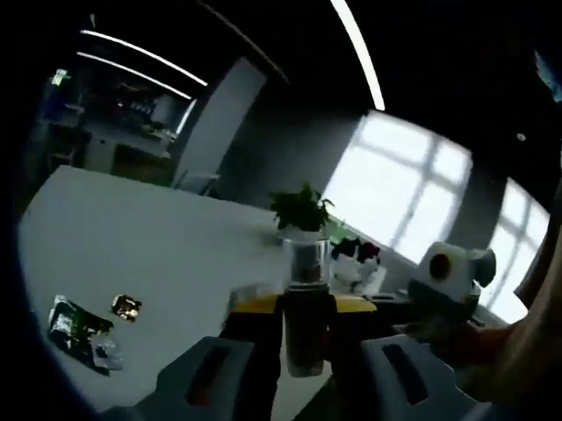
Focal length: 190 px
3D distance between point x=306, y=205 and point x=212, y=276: 70cm
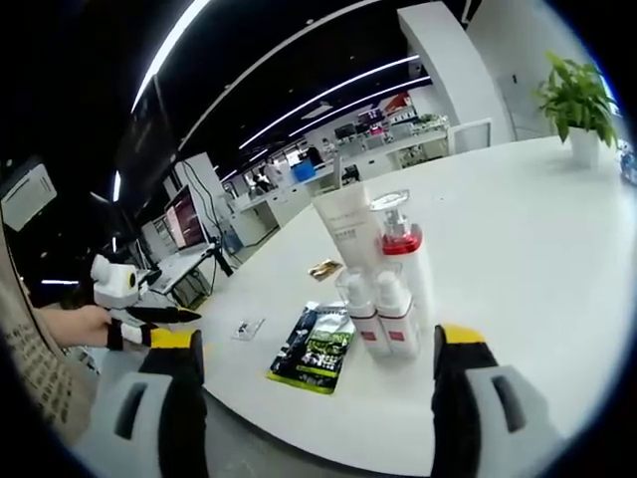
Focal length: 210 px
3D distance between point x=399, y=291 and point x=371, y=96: 583cm
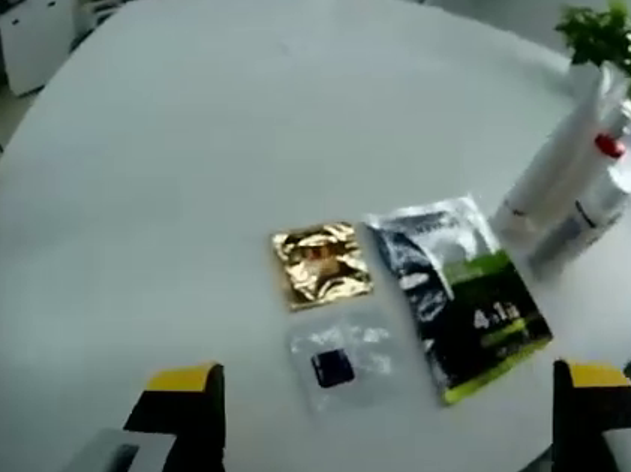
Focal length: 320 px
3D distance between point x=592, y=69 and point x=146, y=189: 106cm
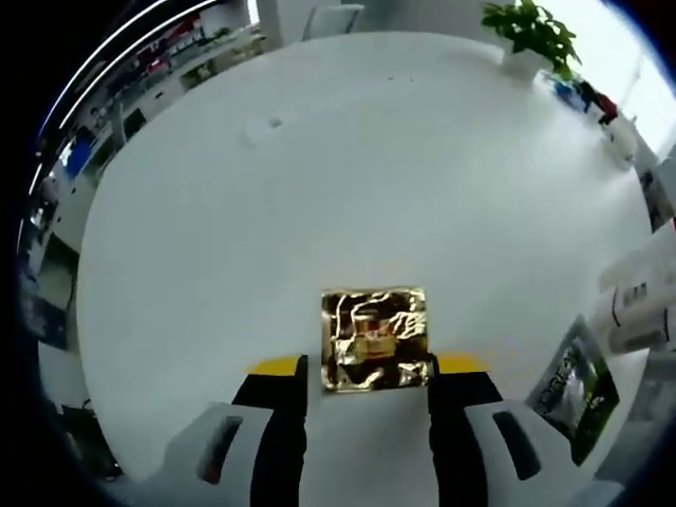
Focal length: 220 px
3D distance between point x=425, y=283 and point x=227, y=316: 14cm
